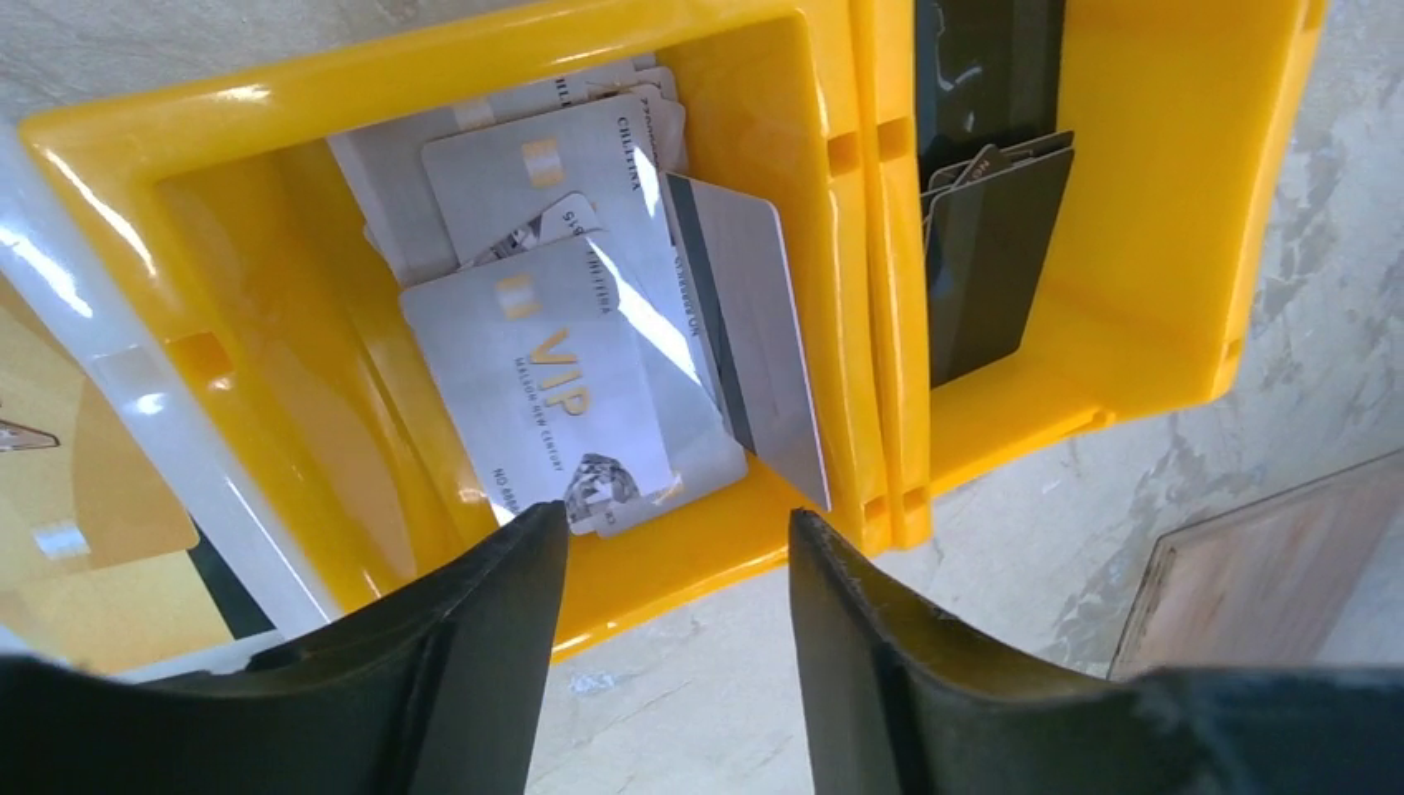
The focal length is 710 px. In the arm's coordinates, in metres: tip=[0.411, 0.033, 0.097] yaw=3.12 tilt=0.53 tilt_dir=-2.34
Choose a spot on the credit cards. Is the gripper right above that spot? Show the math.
Credit cards: at (570, 373)
Spot straight below the gripper: (595, 390)
Offset right in the picture ≈ -0.007 m
Offset up in the picture ≈ 0.007 m
Picture right, in the arm's axes = (cos(yaw), sin(yaw)) = (cos(3.12), sin(3.12)) = (-1.000, 0.022)
Picture up, in the arm's axes = (-sin(yaw), cos(yaw)) = (-0.022, -1.000)
Move = offset right × picture right + offset up × picture up = -0.007 × (-1.000, 0.022) + 0.007 × (-0.022, -1.000) = (0.007, -0.007) m
Goal = tip + move = (0.411, 0.033) + (0.007, -0.007) = (0.418, 0.026) m
Length of the move = √(0.007² + (-0.007)²) = 0.010 m
Lined up (within 0.02 m)? 0.010 < 0.02, so yes
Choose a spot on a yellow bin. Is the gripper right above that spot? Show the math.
Yellow bin: at (149, 183)
Spot straight below the gripper: (595, 390)
Offset right in the picture ≈ -0.074 m
Offset up in the picture ≈ 0.071 m
Picture right, in the arm's axes = (cos(yaw), sin(yaw)) = (cos(3.12), sin(3.12)) = (-1.000, 0.022)
Picture up, in the arm's axes = (-sin(yaw), cos(yaw)) = (-0.022, -1.000)
Move = offset right × picture right + offset up × picture up = -0.074 × (-1.000, 0.022) + 0.071 × (-0.022, -1.000) = (0.072, -0.073) m
Goal = tip + move = (0.411, 0.033) + (0.072, -0.073) = (0.483, -0.040) m
Length of the move = √(0.072² + (-0.073)²) = 0.103 m
Lined up (within 0.02 m)? 0.103 ≥ 0.02, so no
